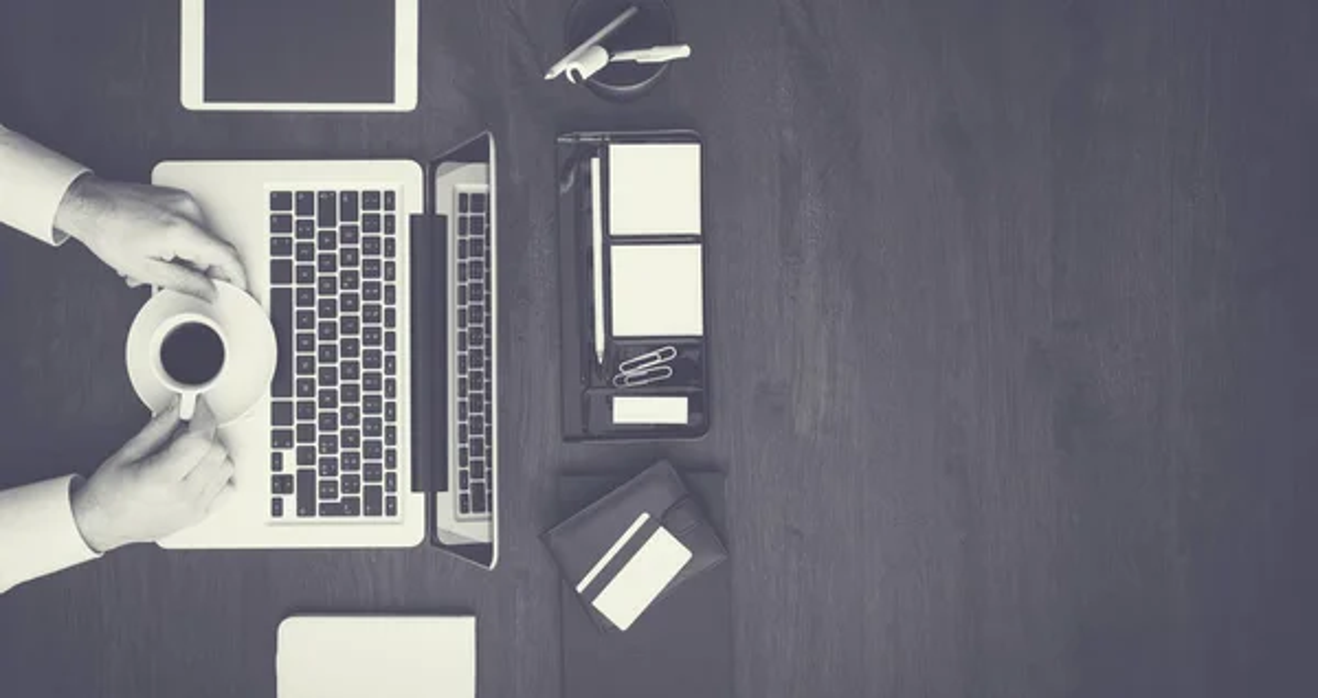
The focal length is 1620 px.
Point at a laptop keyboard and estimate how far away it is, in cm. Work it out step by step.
Pixel: (332, 356)
Opposite edges: (332, 194), (332, 519)
Size in pixels = 519 - 194 = 325 px
Actual size ≈ 27.4 cm
Depth = focal length * actual size / size in pixels = 1620 * 27.4 / 325 = 136.6 cm
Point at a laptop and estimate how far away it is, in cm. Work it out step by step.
Pixel: (363, 350)
Opposite edges: (359, 161), (367, 543)
Size in pixels = sqrt((367 - 359)^2 + (543 - 161)^2) = 382 px
Actual size ≈ 32.2 cm
Depth = focal length * actual size / size in pixels = 1620 * 32.2 / 382 = 136.6 cm
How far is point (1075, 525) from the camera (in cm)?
140.6
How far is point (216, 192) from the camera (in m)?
1.36
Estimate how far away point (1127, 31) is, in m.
1.41
